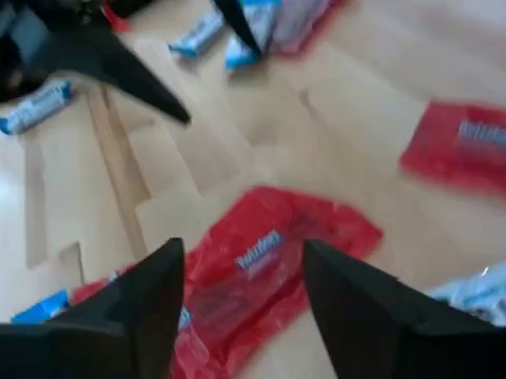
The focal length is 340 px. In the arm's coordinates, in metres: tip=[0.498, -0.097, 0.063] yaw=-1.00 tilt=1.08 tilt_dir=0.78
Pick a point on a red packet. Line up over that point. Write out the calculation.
Red packet: pixel (259, 258)
Going straight down, the gripper lands at: (285, 314)
Error right in the image ≈ -0.008 m
Error up in the image ≈ 0.028 m
Image right, in the arm's axes = (cos(yaw), sin(yaw)) = (cos(-1.00), sin(-1.00)) = (0.540, -0.841)
Image up, in the arm's axes = (-sin(yaw), cos(yaw)) = (0.841, 0.540)
Move = error right · image right + error up · image up = -0.008 · (0.540, -0.841) + 0.028 · (0.841, 0.540) = (0.019, 0.022) m
Goal = tip + move = (0.498, -0.097) + (0.019, 0.022) = (0.517, -0.075) m
Length of the move = √(0.019² + 0.022²) = 0.029 m
Lined up before the move (within 0.02 m)? 0.029 ≥ 0.02, so no
